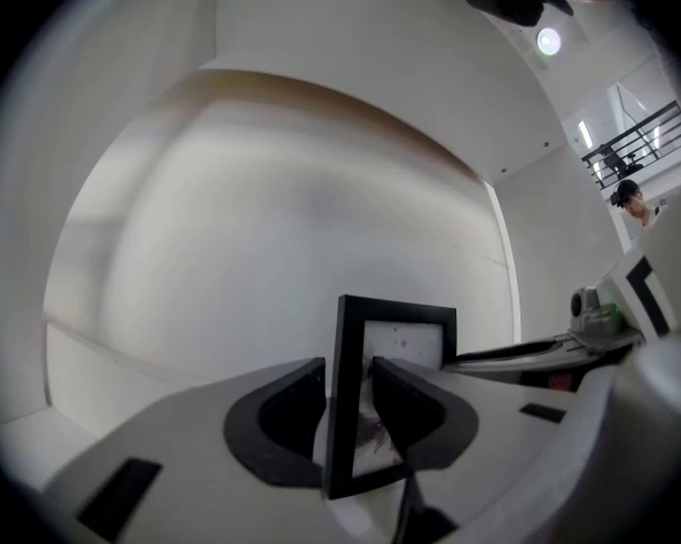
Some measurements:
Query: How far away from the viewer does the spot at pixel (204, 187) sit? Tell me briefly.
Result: It's 6.8 inches away.
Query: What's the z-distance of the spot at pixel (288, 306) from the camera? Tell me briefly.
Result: Approximately 6.7 inches.
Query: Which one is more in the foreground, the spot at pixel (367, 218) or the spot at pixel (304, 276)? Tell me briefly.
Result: The spot at pixel (304, 276) is nearer.
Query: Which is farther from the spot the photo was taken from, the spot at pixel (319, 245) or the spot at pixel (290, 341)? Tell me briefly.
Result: The spot at pixel (319, 245).
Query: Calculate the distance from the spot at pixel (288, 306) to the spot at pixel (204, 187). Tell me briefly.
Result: Close to 7.2 inches.
